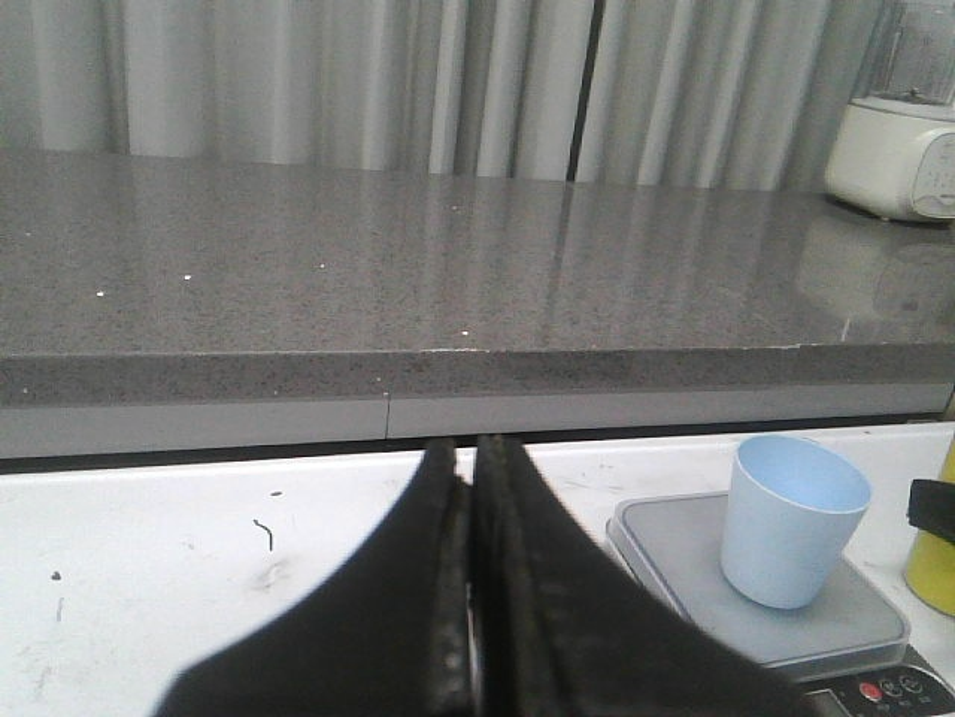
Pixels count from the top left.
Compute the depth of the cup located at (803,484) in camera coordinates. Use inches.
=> It's about 17.6 in away.
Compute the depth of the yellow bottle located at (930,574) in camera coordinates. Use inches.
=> It's about 20.0 in away.
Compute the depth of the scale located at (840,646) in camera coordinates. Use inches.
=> It's about 16.5 in away.
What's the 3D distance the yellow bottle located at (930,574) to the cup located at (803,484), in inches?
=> Best guess: 5.8 in.
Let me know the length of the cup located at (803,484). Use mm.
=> Roughly 101 mm.
